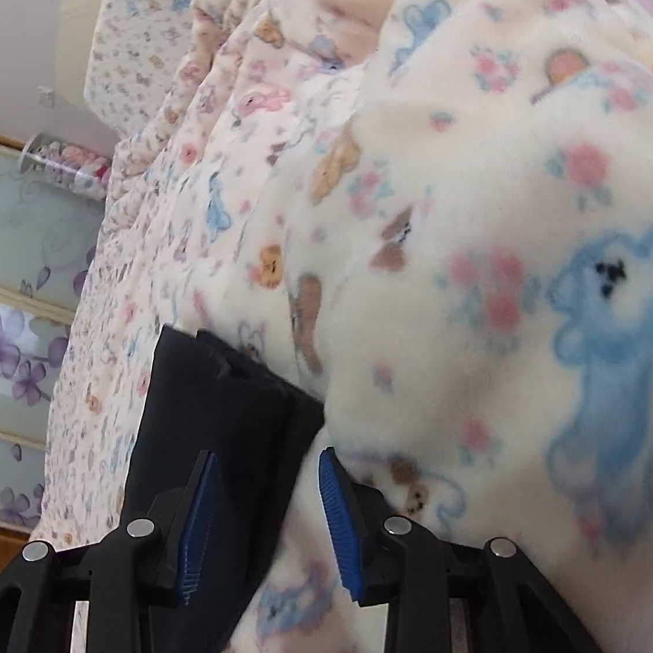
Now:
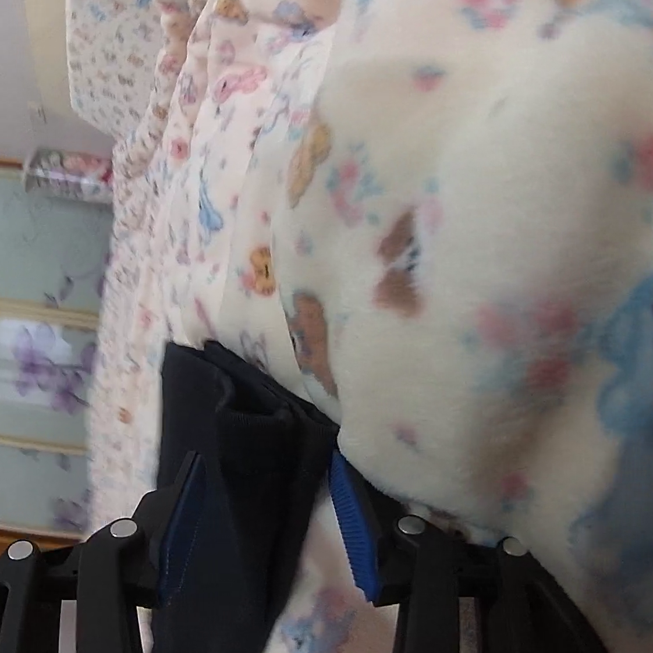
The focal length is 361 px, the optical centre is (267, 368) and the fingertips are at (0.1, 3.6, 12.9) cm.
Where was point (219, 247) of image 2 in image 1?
[225, 245]
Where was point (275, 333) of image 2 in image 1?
[275, 322]
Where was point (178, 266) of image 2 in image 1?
[173, 262]
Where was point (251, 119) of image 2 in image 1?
[270, 135]
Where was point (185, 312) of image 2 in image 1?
[180, 304]
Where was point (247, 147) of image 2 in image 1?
[265, 160]
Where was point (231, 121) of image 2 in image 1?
[252, 134]
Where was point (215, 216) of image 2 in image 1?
[224, 217]
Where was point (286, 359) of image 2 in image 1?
[282, 346]
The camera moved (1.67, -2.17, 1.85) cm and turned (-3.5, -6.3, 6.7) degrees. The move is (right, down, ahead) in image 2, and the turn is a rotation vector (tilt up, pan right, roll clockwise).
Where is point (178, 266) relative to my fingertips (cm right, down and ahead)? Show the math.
Same point in image 1: (173, 262)
Lens distortion: small
With the camera's turn undone = (173, 262) rotated by (3.5, 6.3, -6.7) degrees = (200, 250)
Parallax in x = 200 - 178 = 22 px
Pixels from centre = 200 - 267 = -67 px
Depth = (focal length * move right - pixels from centre * move ahead) / parallax = (361 * 1.67 - (-67) * 1.85) / 22 = (602.87 - (-123.95)) / 22 = 726.82 / 22 = 33.0 cm
Right of the camera ≈ -8.6 cm
Down from the camera ≈ -9.9 cm
From the fingertips = (right, down, depth) - fingertips = (-8.6, -9.9, 33.0) - (0.1, 3.6, 12.9) = (-8.7, -13.5, 20.1) cm
Between the fingers? no
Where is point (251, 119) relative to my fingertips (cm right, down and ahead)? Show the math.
Same point in image 1: (270, 135)
Lens distortion: significant, but it mostly cancels in the depth
With the camera's turn undone = (270, 135) rotated by (3.5, 6.3, -6.7) degrees = (281, 101)
Parallax in x = 281 - 251 = 30 px
Pixels from centre = 281 - 267 = 14 px
Depth = (focal length * move right - pixels from centre * move ahead) / parallax = (361 * 1.67 - 14 * 1.85) / 30 = (602.87 - 25.9) / 30 = 576.97 / 30 = 19.2 cm
Right of the camera ≈ -1.1 cm
Down from the camera ≈ -16.1 cm
From the fingertips = (right, down, depth) - fingertips = (-1.1, -16.1, 19.2) - (0.1, 3.6, 12.9) = (-1.2, -19.7, 6.3) cm
Between the fingers? no
